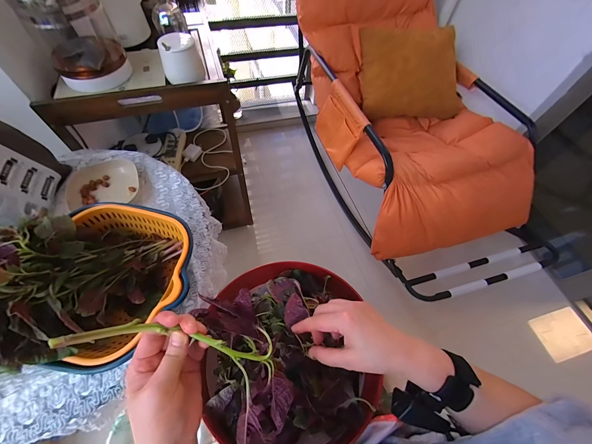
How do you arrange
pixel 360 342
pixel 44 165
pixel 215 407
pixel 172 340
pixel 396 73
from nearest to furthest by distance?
pixel 172 340 → pixel 360 342 → pixel 215 407 → pixel 44 165 → pixel 396 73

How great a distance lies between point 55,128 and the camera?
597 millimetres

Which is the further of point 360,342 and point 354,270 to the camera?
point 354,270

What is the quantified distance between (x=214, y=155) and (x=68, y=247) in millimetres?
635

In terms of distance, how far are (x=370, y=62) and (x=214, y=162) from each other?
2.534 ft

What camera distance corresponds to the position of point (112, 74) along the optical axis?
25.15 inches

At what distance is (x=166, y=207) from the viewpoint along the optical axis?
1.892ft

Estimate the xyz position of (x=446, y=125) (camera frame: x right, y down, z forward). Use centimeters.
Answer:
(63.5, -40.7, 109.5)

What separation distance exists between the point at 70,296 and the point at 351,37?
1.27 metres

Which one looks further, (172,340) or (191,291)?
(191,291)

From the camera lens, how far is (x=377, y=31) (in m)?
1.08

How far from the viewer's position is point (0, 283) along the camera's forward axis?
1.012 feet

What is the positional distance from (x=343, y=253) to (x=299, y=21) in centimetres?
101.2

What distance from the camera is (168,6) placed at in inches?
28.35

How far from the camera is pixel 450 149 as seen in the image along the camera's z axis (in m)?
0.95

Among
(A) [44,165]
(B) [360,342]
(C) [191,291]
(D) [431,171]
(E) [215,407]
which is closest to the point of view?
(B) [360,342]

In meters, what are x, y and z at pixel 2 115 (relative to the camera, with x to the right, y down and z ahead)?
(-0.696, -0.253, 0.616)

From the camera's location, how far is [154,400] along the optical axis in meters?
0.24

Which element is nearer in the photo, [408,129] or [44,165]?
[44,165]

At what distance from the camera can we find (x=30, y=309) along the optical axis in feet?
1.09

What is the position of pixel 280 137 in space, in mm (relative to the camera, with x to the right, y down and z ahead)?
(-120, -668, 2043)

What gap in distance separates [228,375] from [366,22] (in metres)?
1.34

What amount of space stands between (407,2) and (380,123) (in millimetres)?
536
